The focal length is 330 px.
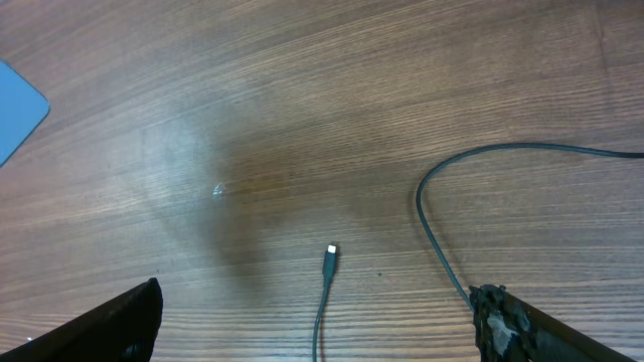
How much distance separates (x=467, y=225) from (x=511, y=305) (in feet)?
0.73

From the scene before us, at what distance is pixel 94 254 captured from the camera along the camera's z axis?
423mm

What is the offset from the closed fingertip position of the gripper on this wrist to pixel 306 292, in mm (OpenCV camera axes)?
(-12, 77, 231)

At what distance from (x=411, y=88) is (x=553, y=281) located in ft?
0.67

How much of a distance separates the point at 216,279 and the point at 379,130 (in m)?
0.24

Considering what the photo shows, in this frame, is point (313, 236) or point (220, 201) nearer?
point (313, 236)

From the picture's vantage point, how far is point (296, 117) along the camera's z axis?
1.141 ft

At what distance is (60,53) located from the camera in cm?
48.4

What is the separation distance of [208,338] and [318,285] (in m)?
0.14

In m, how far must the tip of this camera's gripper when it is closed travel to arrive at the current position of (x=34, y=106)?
0.20

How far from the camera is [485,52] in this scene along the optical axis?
0.962 ft

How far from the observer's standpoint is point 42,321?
44.1 centimetres

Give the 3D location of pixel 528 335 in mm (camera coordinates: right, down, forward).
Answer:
(47, 35, 72)

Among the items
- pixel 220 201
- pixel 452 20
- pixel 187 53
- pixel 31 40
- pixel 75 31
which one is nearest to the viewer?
pixel 452 20

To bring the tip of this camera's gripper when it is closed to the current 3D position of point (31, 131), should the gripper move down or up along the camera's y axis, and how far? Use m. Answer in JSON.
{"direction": "up", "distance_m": 0.063}

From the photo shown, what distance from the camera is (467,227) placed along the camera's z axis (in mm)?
284

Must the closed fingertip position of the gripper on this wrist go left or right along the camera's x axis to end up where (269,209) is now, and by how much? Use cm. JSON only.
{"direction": "left", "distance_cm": 5.2}

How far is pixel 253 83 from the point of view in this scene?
1.212 feet

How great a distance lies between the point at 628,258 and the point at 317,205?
25.4 centimetres

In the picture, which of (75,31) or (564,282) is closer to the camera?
(564,282)

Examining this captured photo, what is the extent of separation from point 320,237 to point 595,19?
0.993 feet

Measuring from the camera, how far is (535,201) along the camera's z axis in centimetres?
26.9

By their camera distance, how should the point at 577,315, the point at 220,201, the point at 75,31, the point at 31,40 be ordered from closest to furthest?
the point at 577,315 → the point at 220,201 → the point at 75,31 → the point at 31,40

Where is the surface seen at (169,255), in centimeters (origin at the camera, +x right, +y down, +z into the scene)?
(-17.6, 8.9, 38.4)

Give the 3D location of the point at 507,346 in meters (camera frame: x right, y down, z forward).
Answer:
(0.047, 0.042, 0.081)

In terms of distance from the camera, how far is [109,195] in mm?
424

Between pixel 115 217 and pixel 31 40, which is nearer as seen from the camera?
pixel 115 217
